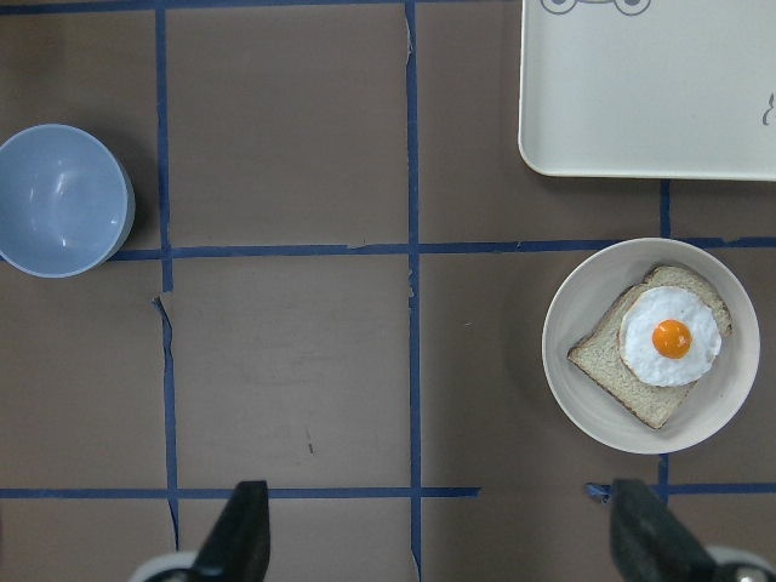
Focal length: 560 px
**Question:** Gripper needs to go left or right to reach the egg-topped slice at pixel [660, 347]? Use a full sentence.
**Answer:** Aligning the TCP with the egg-topped slice at pixel [660, 347] requires a shift to the right.

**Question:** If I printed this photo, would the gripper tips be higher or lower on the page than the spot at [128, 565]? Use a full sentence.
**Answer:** In the photo, the gripper tips appear higher than the spot at [128, 565].

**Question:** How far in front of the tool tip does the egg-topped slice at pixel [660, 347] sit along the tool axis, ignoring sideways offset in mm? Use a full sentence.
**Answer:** The along-axis distance from the fingertips to the egg-topped slice at pixel [660, 347] works out to 348 millimeters.

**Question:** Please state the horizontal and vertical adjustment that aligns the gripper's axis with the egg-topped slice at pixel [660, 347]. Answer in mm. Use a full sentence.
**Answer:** The in-plane displacement from the gripper axis to the egg-topped slice at pixel [660, 347] amounts to 228 millimeters right and 31 millimeters down.

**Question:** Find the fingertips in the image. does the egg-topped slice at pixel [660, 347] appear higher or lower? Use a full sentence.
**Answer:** In the image, the egg-topped slice at pixel [660, 347] appears higher than the fingertips.

